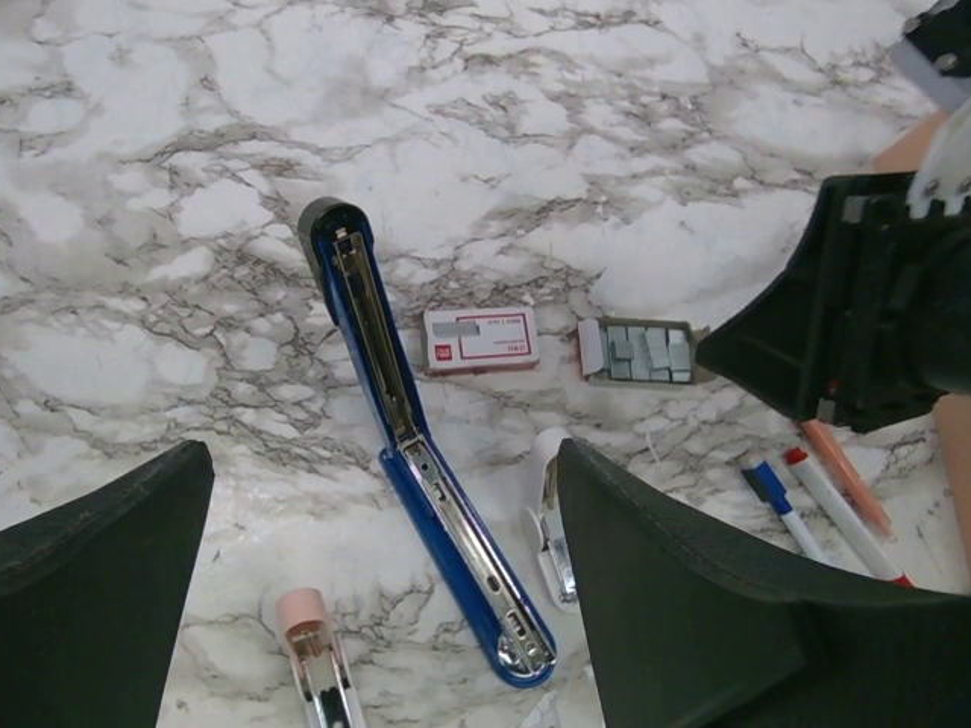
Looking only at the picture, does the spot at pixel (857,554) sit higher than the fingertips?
No.
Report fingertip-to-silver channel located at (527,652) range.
239 millimetres.
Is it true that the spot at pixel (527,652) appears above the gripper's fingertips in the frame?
No.
